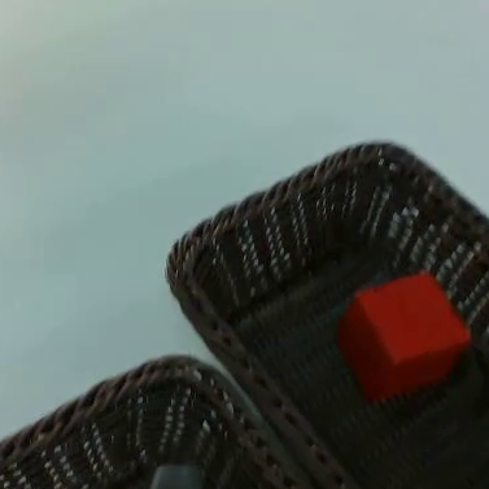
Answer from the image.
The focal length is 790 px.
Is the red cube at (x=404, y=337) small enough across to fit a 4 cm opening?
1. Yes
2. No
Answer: 2.
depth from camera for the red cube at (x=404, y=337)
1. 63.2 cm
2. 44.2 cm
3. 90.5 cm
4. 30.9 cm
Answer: 2.
